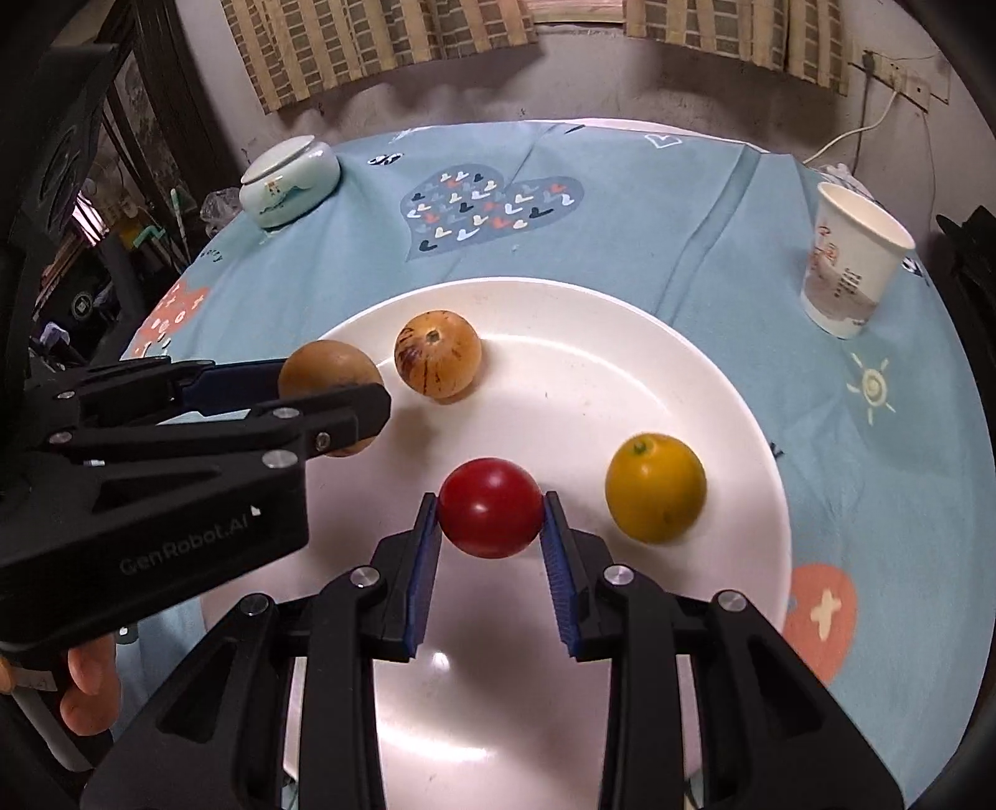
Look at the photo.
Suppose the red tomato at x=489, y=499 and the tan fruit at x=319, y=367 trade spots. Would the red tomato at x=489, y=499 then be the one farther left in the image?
Yes.

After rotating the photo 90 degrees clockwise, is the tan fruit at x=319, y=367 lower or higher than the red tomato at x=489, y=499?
Higher.

